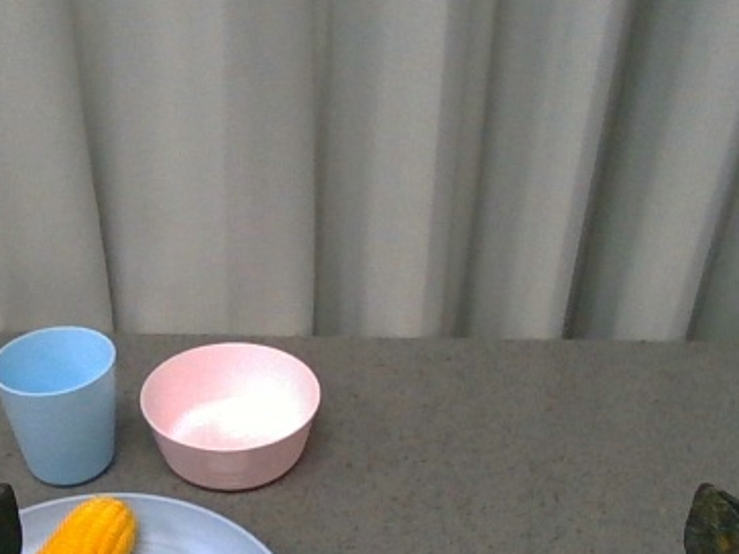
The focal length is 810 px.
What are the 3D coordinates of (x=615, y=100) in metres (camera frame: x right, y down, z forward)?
(0.186, -0.133, 0.652)

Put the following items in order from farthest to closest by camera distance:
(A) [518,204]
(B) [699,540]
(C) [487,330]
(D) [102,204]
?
(C) [487,330]
(A) [518,204]
(D) [102,204]
(B) [699,540]

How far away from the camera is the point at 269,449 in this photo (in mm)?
495

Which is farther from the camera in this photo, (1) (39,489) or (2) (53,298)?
(2) (53,298)

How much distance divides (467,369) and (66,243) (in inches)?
13.18

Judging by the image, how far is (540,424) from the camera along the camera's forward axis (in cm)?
59.5

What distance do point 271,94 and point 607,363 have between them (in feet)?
1.119

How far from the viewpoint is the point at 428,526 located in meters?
0.495

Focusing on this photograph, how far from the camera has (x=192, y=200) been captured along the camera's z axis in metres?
0.625

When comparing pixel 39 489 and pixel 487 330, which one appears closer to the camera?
pixel 39 489

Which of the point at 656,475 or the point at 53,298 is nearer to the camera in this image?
the point at 656,475

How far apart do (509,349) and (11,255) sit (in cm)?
41.4

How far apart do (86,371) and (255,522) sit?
154mm

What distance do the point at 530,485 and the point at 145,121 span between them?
14.76 inches

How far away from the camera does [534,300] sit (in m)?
0.705

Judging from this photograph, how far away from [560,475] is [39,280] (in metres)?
0.426

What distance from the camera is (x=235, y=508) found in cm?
49.7

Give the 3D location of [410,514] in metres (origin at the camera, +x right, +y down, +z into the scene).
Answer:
(0.025, 0.148, 0.503)

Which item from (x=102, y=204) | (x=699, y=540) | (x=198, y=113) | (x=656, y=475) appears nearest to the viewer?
(x=699, y=540)

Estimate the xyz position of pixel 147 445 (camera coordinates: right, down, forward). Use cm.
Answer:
(-15.4, 11.7, 54.5)

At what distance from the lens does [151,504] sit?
0.455m

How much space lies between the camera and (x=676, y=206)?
67.1cm

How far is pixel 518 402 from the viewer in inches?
24.41
